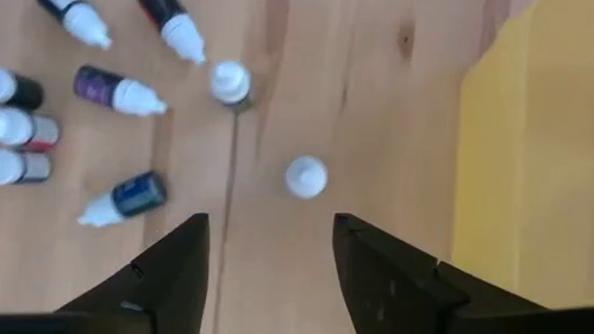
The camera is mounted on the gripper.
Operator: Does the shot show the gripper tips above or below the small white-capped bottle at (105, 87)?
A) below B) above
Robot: A
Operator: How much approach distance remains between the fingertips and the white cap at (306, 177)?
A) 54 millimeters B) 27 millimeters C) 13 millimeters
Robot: A
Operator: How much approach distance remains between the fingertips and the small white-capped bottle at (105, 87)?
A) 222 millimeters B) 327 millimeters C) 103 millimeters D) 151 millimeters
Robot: C
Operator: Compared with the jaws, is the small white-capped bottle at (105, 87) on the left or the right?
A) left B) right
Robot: A
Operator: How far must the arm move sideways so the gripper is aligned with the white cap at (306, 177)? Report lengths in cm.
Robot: 1.7 centimeters to the right
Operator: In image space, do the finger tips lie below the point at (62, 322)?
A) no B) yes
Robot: A
